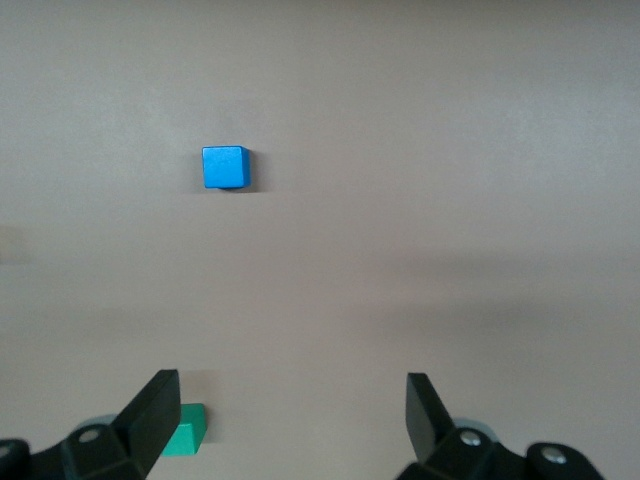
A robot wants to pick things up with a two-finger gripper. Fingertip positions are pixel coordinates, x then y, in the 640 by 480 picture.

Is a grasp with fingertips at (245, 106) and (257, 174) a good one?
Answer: No

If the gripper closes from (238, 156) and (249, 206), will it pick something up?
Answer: No

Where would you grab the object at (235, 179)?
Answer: [[201, 169], [256, 167]]

